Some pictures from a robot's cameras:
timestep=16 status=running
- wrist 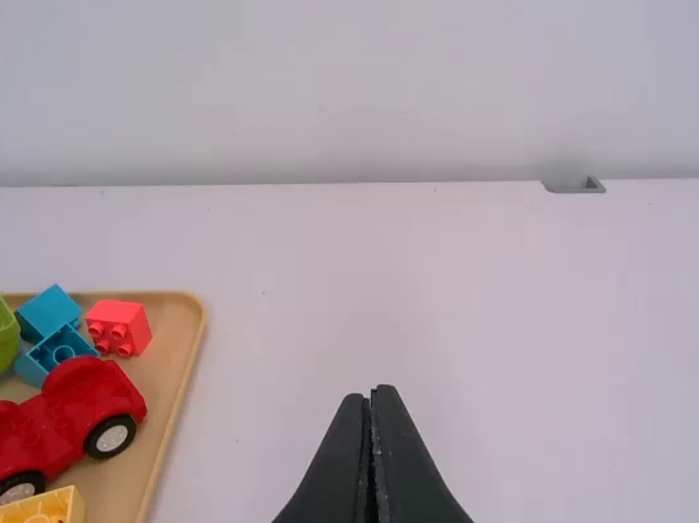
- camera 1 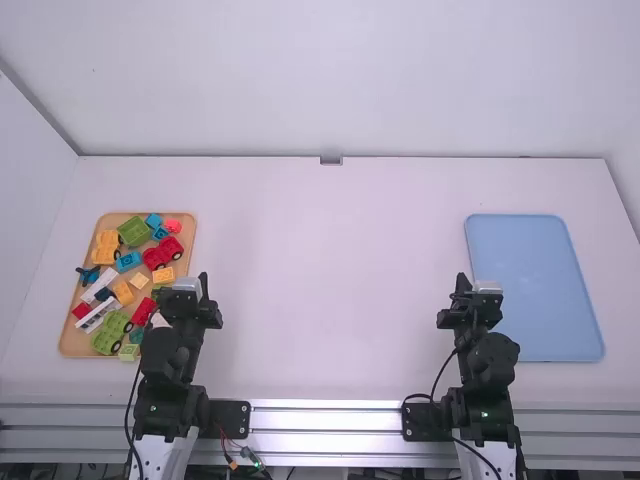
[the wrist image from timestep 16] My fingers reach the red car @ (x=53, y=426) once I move 17.0 cm left, 14.0 cm down and 12.7 cm forward.
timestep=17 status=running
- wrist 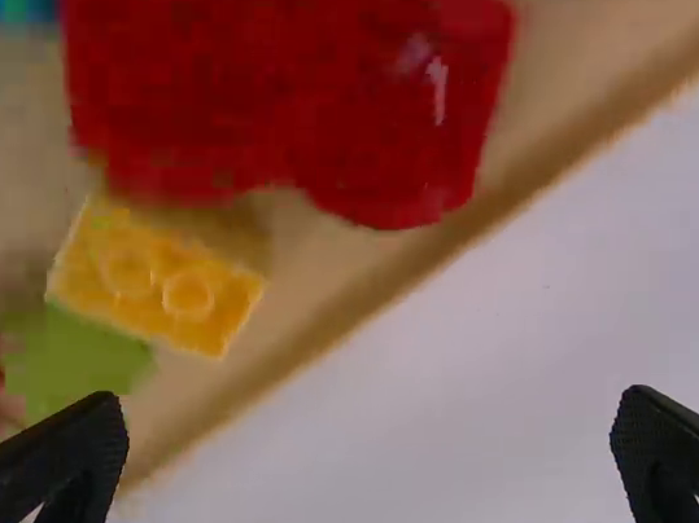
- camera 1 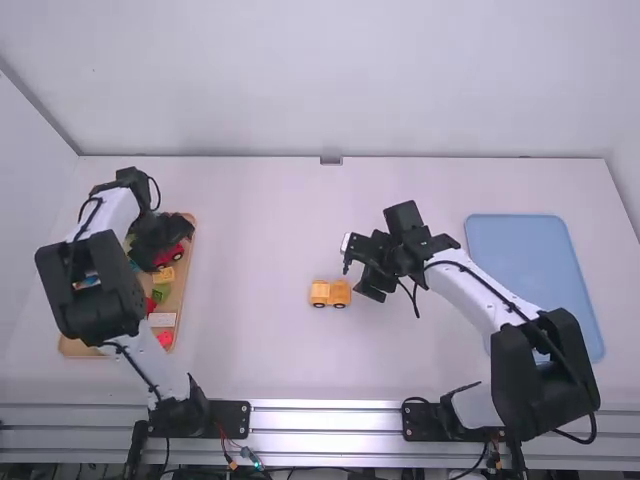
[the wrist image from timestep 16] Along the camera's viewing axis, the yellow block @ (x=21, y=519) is 23.5 cm out.
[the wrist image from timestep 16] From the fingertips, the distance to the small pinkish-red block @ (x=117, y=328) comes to 28.8 cm.
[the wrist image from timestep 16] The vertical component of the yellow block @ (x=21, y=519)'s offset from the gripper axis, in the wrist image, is 15.1 cm down.
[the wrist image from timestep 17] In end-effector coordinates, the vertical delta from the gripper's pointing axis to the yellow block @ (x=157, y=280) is 0.3 cm up.
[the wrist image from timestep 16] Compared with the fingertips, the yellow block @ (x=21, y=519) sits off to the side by 16.3 cm left.
